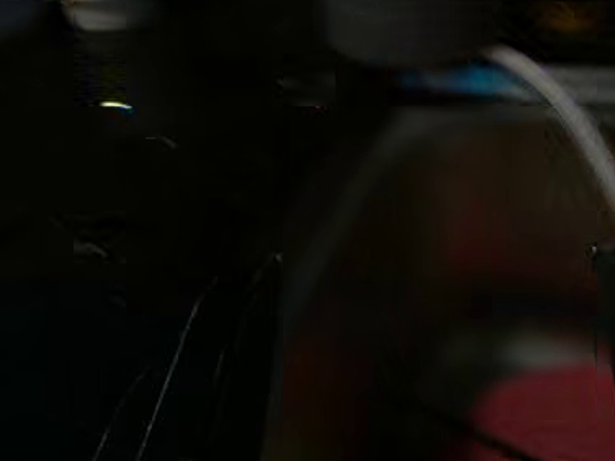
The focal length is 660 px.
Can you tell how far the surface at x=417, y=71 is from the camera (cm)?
36.8cm.
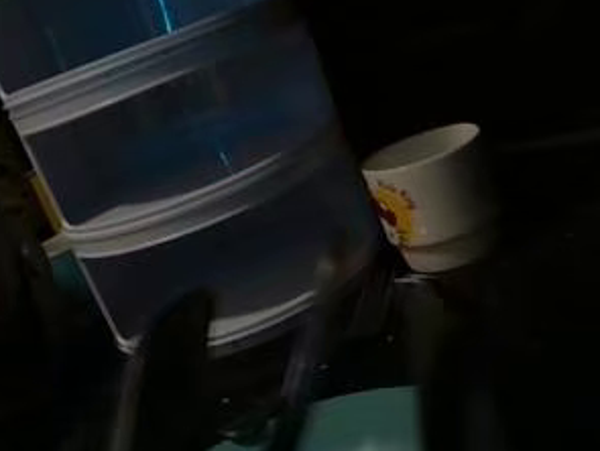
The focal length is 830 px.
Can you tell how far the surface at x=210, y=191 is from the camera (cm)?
54.9cm.
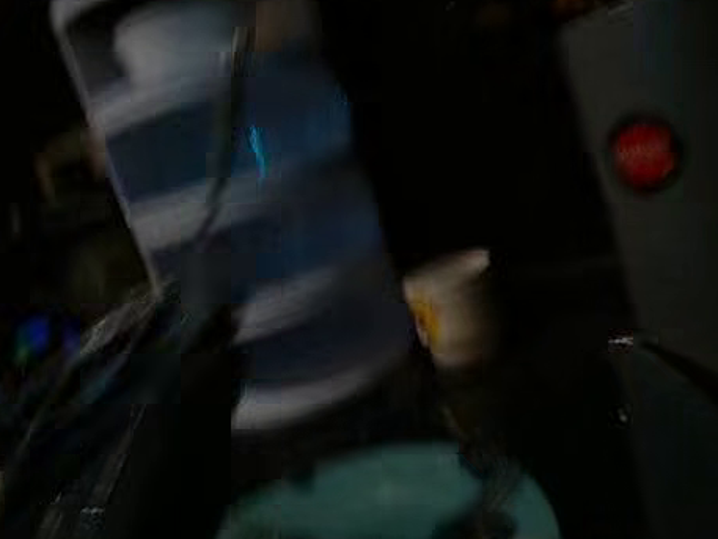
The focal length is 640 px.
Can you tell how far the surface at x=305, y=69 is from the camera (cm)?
61.2cm.
